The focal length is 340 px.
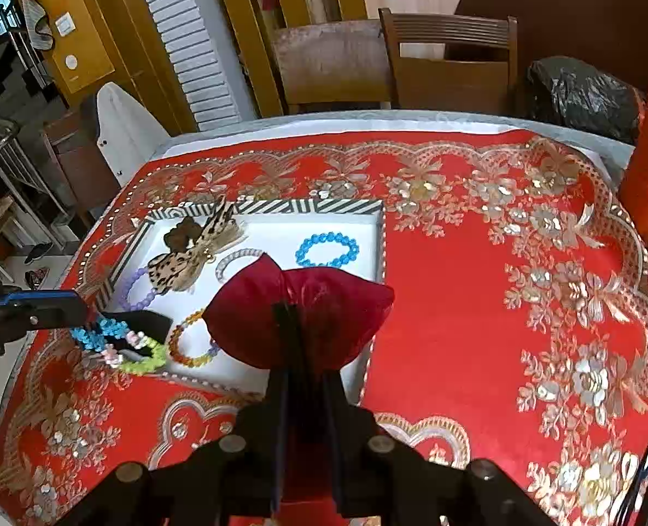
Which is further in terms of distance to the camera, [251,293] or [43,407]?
[43,407]

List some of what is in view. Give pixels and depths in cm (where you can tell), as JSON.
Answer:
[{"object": "red tablecloth", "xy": [479, 302], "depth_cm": 30.8}, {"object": "dark red satin bow", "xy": [298, 318], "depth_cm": 12.9}, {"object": "flower-bead bracelet", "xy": [123, 340]}]

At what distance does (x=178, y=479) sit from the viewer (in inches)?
2.45

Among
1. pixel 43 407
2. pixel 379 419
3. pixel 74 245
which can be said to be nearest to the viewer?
pixel 379 419

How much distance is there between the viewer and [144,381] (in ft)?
0.99

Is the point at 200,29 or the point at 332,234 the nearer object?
the point at 332,234

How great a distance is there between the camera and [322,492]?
0.10m

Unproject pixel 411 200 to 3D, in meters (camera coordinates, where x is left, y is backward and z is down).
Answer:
(-0.113, -0.418, -0.082)

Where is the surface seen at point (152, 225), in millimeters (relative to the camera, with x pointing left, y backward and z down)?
(251, -446, -59)

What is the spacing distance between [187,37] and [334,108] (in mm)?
583

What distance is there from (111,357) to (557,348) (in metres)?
0.38

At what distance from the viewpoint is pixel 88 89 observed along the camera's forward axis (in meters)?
0.95

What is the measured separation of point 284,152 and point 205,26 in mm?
777

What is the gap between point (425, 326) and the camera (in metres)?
0.30

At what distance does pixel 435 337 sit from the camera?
29.3 centimetres

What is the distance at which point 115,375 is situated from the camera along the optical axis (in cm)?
31.0

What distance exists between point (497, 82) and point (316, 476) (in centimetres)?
104.3

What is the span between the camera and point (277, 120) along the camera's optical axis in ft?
2.10
